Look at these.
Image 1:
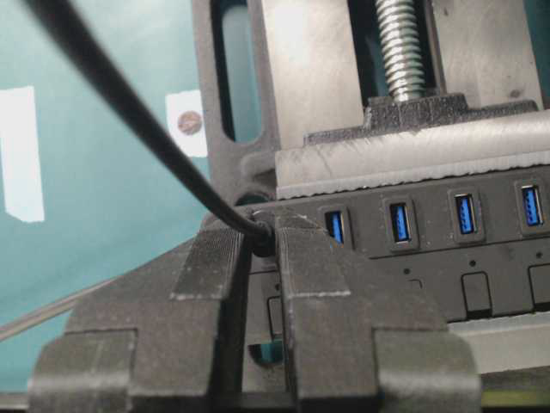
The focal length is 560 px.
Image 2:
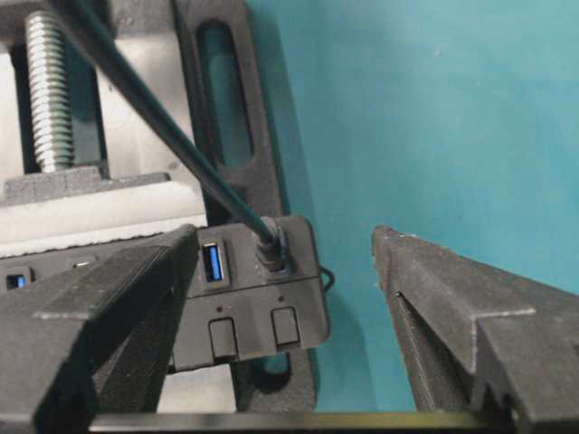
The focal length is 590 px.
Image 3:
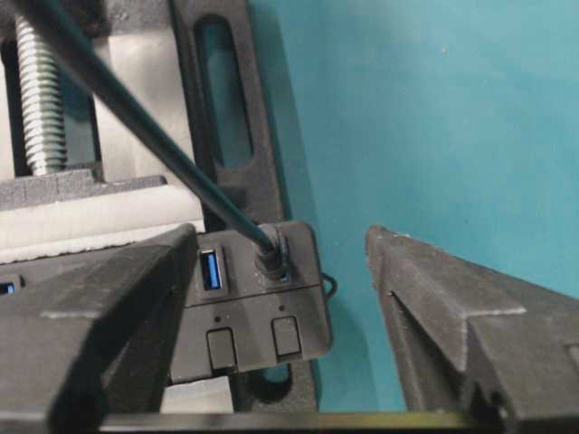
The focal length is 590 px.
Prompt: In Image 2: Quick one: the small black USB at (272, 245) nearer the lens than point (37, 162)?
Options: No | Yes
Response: Yes

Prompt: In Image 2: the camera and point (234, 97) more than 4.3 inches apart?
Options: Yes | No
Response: Yes

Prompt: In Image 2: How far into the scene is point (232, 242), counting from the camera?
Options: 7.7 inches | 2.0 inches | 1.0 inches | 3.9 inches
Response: 7.7 inches

